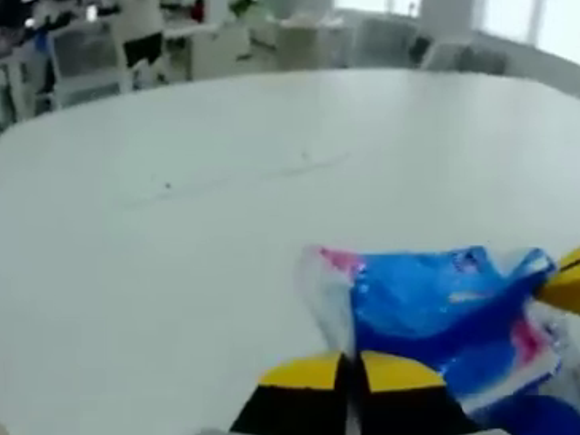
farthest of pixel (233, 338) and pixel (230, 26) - pixel (230, 26)
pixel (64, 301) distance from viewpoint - 258mm
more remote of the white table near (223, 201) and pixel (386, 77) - pixel (386, 77)
